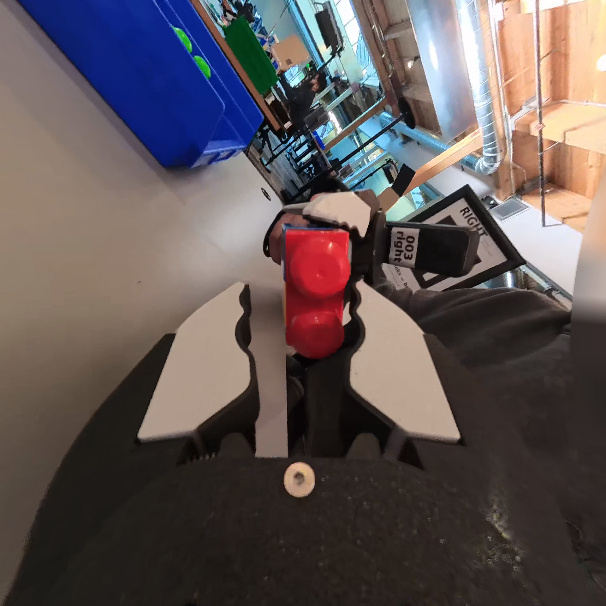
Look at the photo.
Question: how far away is the surface at (402, 271) from the camera in this shot
I need it in metres.
Answer: roughly 0.72 m

Question: Is the surface at (112, 379) nearer than 0.062 m to the camera or not?
Answer: no

Question: How much depth separates the surface at (130, 254) from the surface at (567, 222), in metres?
Answer: roughly 3.19 m

